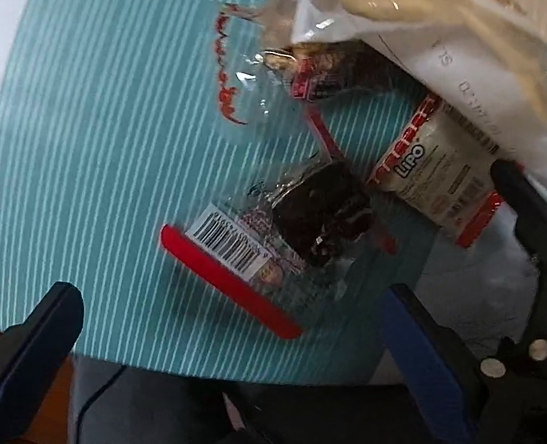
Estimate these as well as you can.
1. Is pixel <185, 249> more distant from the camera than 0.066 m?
Yes
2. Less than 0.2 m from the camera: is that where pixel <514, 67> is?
Yes
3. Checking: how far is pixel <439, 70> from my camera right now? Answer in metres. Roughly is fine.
About 0.10 m
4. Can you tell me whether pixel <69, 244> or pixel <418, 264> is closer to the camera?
Pixel <69, 244>
